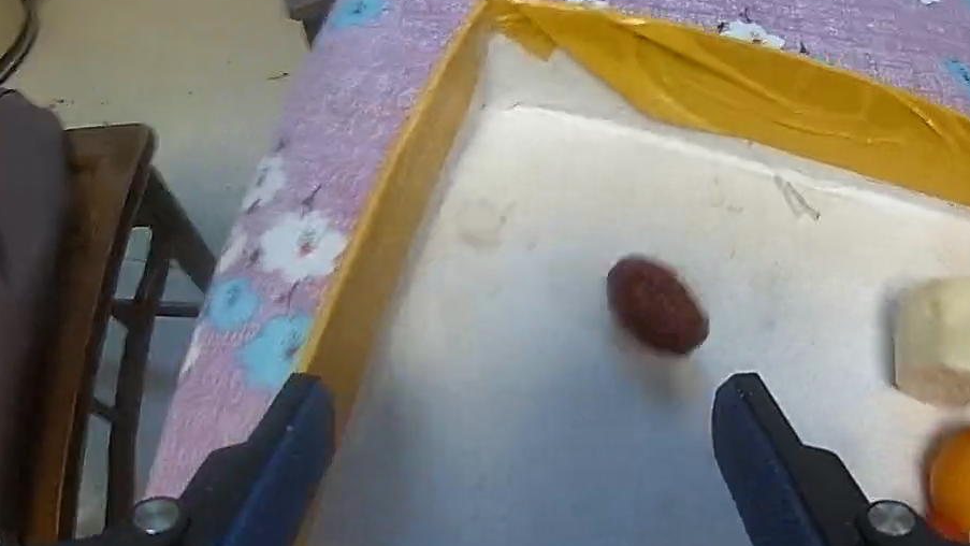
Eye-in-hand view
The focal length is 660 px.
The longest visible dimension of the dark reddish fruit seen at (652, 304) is 1 in.
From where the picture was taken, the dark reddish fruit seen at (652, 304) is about 6 in away.
